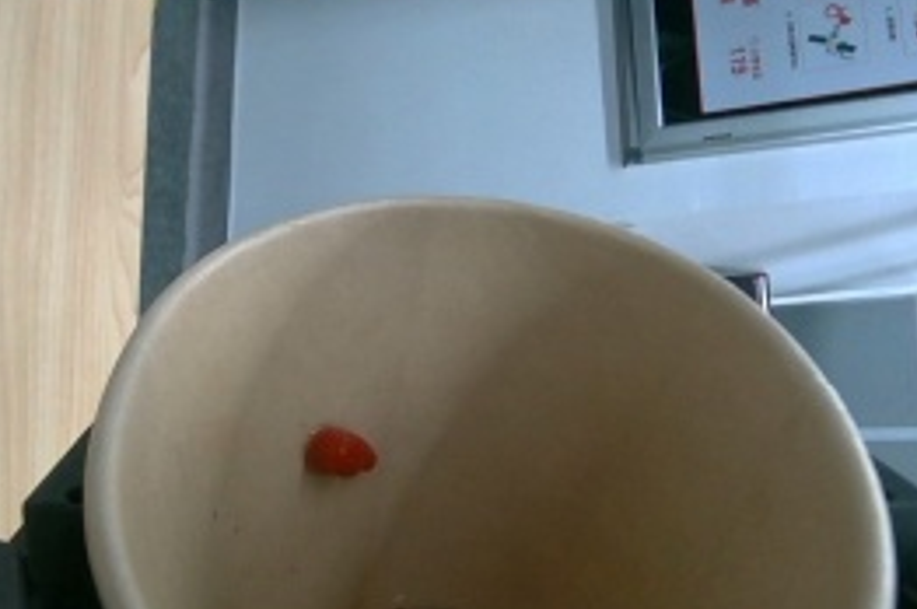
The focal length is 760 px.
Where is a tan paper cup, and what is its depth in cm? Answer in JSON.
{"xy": [572, 603], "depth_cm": 12.3}
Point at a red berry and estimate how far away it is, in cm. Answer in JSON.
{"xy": [337, 449], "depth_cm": 11.3}
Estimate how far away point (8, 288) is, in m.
0.381
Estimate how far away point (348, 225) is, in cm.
9.3
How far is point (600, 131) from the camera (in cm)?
142.7
